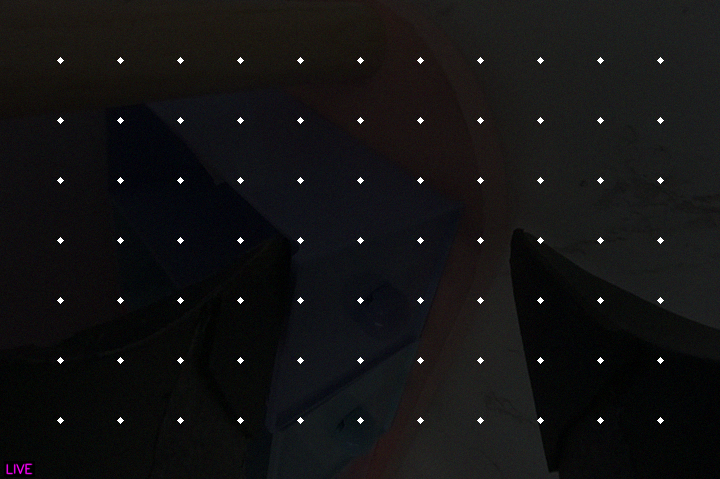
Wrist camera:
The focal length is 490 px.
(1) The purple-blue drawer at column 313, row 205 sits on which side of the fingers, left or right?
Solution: Left.
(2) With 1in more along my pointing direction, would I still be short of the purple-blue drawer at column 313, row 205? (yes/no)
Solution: No.
